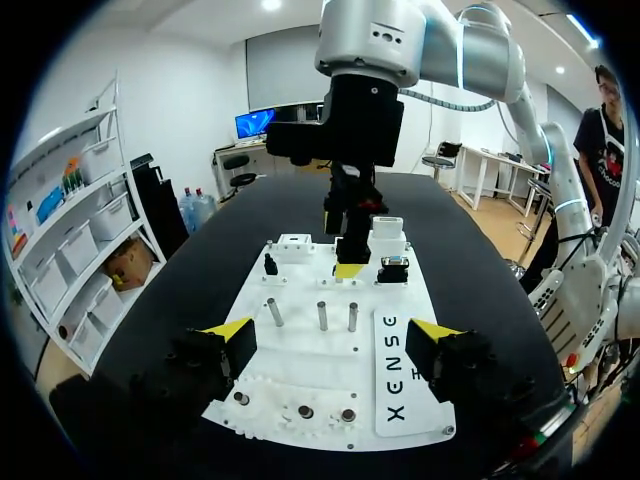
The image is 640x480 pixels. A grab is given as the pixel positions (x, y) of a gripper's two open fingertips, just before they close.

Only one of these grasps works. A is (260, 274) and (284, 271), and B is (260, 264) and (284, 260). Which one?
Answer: A

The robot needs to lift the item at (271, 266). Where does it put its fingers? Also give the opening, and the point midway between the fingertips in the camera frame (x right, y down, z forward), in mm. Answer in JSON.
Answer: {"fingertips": [[261, 274], [283, 271]], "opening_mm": 31, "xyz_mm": [-79, 39, 280]}

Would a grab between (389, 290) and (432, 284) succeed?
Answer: No

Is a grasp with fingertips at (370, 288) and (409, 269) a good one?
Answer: Yes

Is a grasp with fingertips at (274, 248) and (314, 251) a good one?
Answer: Yes

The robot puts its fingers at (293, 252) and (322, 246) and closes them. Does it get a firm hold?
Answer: No

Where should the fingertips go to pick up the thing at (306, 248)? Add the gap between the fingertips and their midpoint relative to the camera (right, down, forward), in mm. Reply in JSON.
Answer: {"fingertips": [[272, 246], [320, 248]], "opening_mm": 84, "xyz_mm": [-56, 5, 345]}

